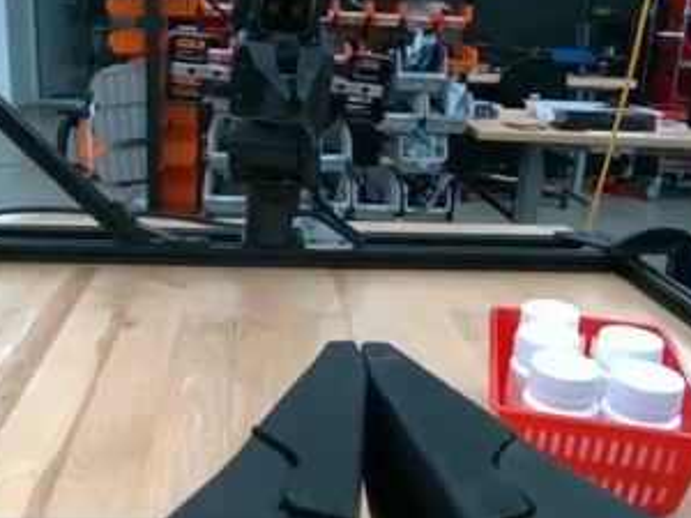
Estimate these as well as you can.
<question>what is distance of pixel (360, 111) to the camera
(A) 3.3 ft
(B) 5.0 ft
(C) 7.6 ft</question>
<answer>(C) 7.6 ft</answer>
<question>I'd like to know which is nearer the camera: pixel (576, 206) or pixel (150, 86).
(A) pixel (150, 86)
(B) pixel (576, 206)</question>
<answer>(A) pixel (150, 86)</answer>
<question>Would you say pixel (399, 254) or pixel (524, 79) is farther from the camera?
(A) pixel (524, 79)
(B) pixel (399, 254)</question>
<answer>(A) pixel (524, 79)</answer>
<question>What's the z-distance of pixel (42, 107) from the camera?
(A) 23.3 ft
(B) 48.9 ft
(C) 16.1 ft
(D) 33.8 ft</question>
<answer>(C) 16.1 ft</answer>
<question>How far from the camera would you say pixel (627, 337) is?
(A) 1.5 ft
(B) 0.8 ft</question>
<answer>(A) 1.5 ft</answer>
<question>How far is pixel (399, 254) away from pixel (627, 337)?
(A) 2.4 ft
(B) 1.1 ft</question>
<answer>(B) 1.1 ft</answer>
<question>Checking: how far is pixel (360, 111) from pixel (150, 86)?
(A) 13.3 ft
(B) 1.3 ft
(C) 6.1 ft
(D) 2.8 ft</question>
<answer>(D) 2.8 ft</answer>
